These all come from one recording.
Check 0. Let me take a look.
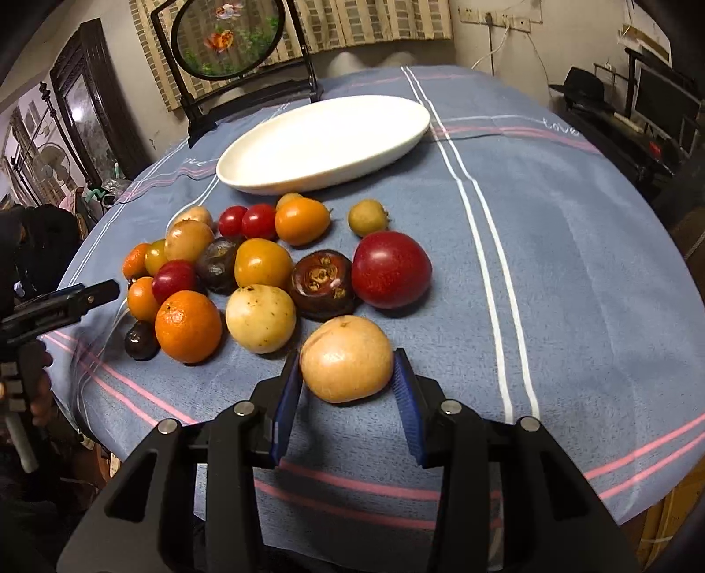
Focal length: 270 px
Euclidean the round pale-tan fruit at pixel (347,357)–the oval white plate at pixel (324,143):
28.6 cm.
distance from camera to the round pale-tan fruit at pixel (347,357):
10.2 cm.
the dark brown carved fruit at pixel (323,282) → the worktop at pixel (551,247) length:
15.2 cm.
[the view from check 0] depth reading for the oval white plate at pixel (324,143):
30.0 cm.
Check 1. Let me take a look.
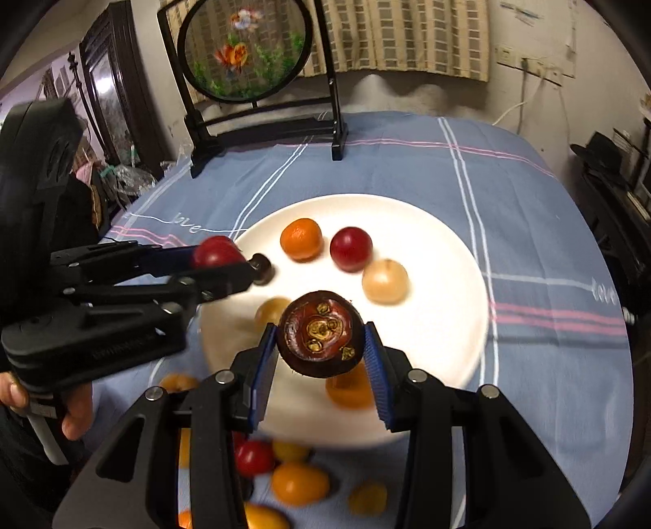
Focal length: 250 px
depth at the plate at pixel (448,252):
21.9 cm.
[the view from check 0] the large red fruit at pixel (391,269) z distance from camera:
12.7 cm.
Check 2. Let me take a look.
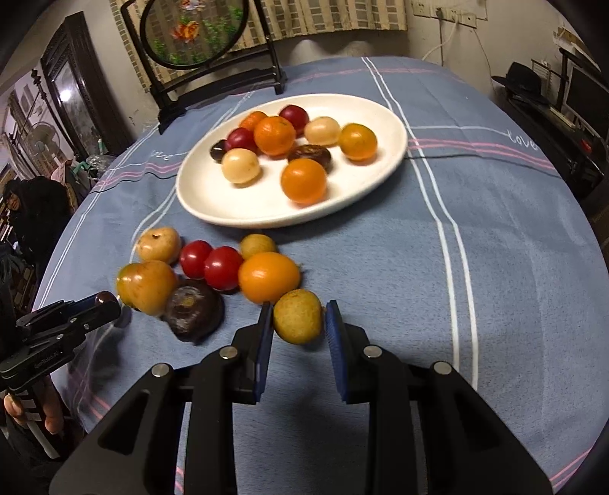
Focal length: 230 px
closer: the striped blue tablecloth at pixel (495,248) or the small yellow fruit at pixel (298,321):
The small yellow fruit.
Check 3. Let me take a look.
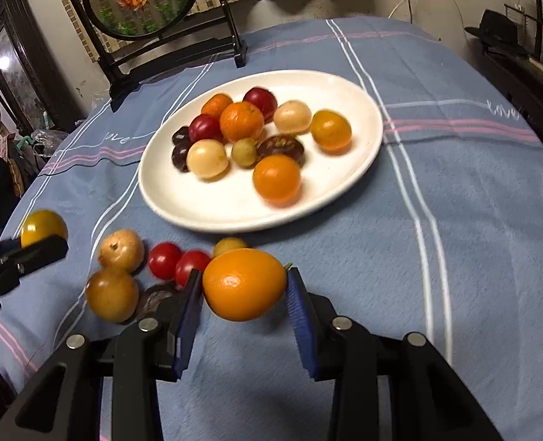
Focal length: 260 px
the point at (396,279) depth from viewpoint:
15.3 cm.
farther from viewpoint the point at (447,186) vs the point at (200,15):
The point at (200,15).
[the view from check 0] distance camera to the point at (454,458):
5.5 cm.
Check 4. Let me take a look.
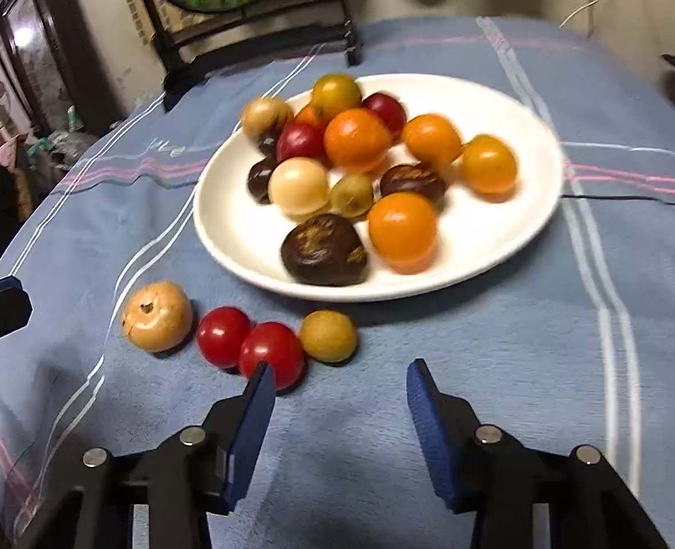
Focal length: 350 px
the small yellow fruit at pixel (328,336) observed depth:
15.3 cm.
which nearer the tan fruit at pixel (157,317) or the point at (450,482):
The point at (450,482).
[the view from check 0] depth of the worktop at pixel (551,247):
14.3 cm.
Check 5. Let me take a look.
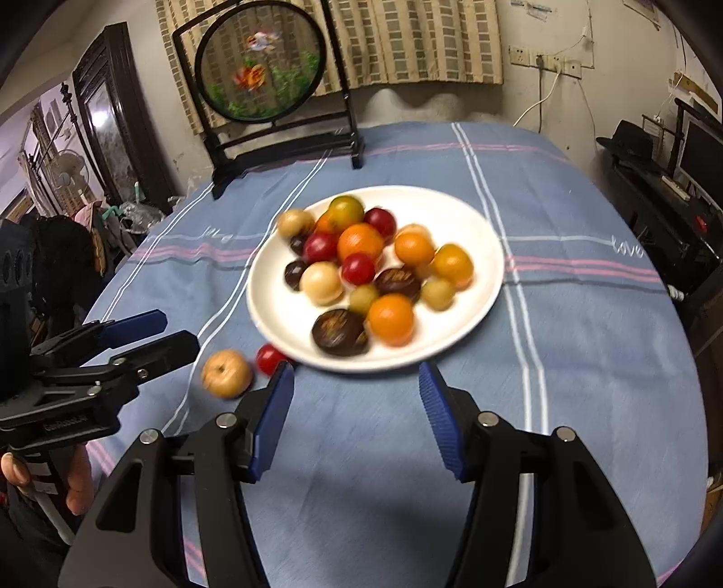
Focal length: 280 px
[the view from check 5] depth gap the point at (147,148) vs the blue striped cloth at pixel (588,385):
93.5 cm.
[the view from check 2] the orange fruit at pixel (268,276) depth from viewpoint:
14.0 cm.
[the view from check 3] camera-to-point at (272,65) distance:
40.5 cm.
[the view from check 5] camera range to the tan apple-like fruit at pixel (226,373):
20.8 cm.
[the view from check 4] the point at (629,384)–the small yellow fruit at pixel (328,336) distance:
14.7 cm.
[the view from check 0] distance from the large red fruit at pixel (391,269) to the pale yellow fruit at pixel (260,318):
6.8 cm.
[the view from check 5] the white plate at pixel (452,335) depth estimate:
18.8 cm.
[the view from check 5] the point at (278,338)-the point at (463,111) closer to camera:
The point at (278,338).
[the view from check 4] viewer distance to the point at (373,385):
15.2 cm.
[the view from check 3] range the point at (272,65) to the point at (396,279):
41.4 cm.
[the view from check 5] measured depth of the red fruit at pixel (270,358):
21.4 cm.
